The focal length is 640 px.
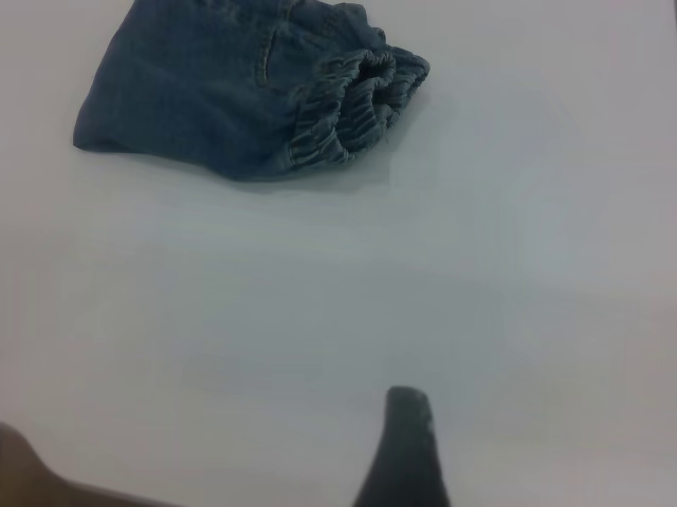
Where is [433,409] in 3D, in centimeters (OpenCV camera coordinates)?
(6.6, 9.8, 42.1)

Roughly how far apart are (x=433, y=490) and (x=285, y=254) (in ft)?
1.30

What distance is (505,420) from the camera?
0.42m

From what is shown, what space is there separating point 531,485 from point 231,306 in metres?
0.23

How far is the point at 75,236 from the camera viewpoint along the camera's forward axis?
495 millimetres

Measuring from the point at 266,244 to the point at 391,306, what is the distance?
10.8 centimetres

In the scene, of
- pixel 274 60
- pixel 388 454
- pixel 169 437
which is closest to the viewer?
pixel 388 454

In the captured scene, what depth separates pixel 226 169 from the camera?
0.52m

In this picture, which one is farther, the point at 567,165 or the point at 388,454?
the point at 567,165

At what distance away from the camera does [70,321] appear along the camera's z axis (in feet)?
1.50

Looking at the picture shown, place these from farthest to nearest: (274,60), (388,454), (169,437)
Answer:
1. (274,60)
2. (169,437)
3. (388,454)

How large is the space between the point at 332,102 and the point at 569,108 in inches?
8.67

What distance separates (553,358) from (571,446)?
59 millimetres

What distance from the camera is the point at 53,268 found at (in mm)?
479

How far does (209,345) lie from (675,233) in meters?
0.36

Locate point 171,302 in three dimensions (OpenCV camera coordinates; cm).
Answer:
(-11.5, 3.1, 46.3)

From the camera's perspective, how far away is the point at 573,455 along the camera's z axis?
15.99 inches

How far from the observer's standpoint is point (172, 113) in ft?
1.78

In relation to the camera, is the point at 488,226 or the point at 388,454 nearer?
the point at 388,454

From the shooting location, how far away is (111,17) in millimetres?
631

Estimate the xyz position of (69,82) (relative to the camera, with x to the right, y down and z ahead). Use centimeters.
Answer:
(-23.7, -15.9, 58.4)

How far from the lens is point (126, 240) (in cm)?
49.2

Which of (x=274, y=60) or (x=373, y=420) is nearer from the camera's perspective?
(x=373, y=420)
